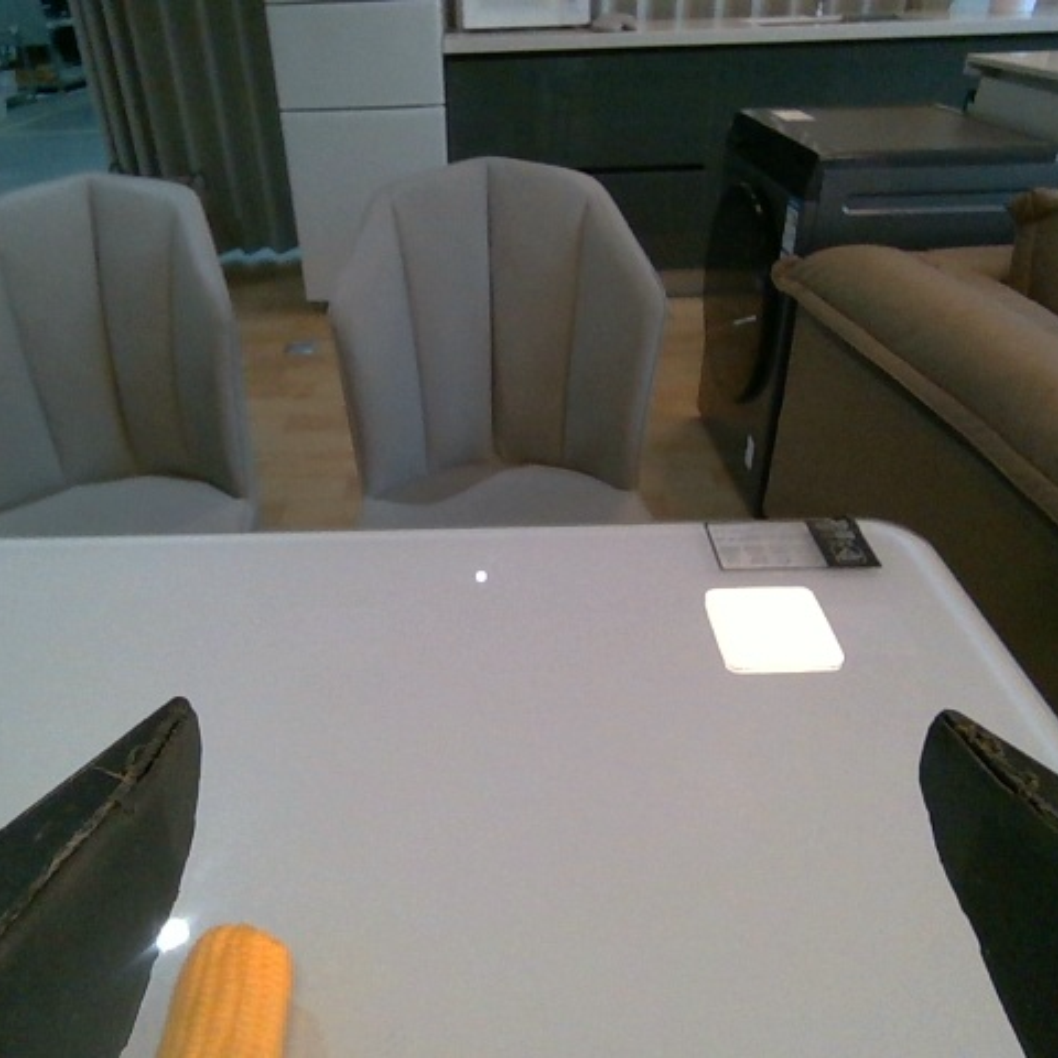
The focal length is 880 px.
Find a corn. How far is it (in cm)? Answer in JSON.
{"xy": [230, 1001], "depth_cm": 37.3}
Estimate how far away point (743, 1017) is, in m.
0.424
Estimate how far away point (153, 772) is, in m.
0.086
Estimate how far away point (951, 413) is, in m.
1.149
